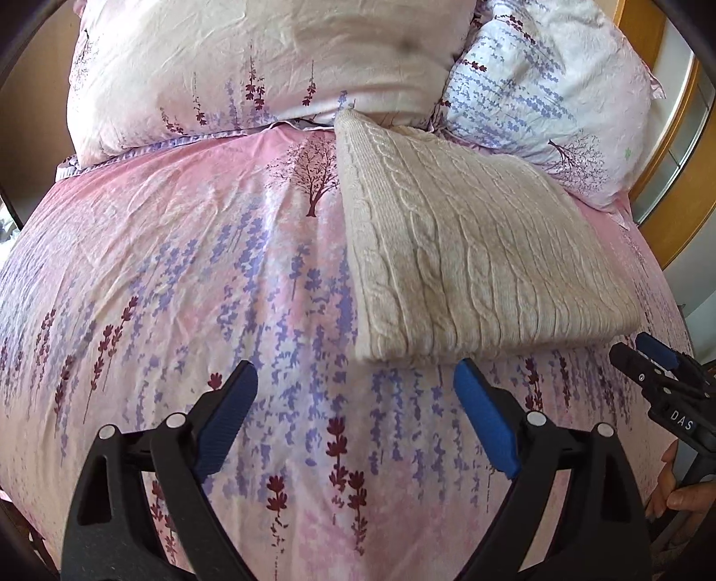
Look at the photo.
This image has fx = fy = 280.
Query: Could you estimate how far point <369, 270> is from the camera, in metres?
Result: around 0.131 m
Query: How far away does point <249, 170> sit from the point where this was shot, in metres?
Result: around 0.229 m
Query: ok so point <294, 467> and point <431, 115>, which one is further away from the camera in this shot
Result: point <431, 115>
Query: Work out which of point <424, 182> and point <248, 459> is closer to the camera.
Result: point <248, 459>
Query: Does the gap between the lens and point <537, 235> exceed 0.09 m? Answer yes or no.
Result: yes
